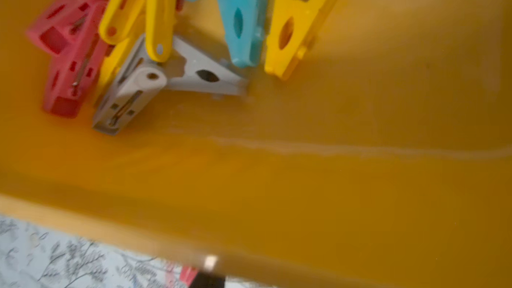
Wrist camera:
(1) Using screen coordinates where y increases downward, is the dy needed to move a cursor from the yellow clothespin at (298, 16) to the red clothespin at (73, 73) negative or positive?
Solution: Positive.
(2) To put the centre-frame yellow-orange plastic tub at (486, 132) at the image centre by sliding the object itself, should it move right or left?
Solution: Left.
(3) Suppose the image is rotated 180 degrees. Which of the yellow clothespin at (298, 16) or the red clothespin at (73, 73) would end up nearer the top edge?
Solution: The red clothespin.
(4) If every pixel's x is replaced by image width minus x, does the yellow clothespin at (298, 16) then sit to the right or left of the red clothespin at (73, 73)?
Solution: Left.
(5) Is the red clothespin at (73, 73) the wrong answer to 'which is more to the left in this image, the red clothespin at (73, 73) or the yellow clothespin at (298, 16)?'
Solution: No.
